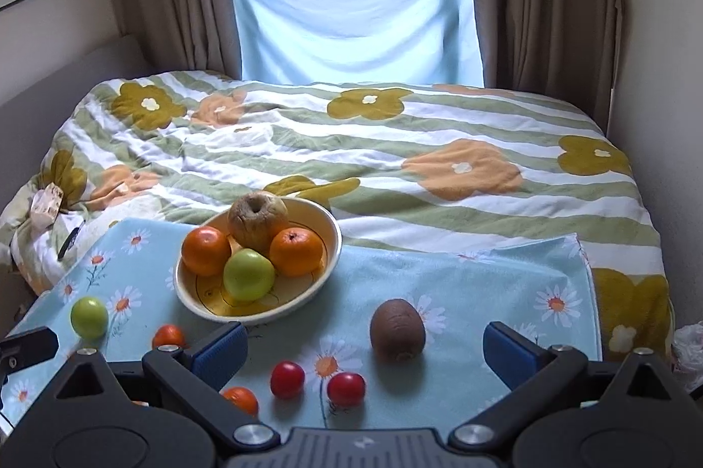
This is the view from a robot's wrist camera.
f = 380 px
Suppose the image is rotated so its right edge becomes the top edge. Would the kiwi be below or above the wrinkled apple at (257,216)?
Answer: Above
Would you need to add to the bowl at (204,296)'s x-coordinate to reach the centre's x?
Answer: Yes
Measuring horizontal pixel position from the image's left edge, is the wrinkled apple at (257,216) farther from that edge than the kiwi?
Answer: No
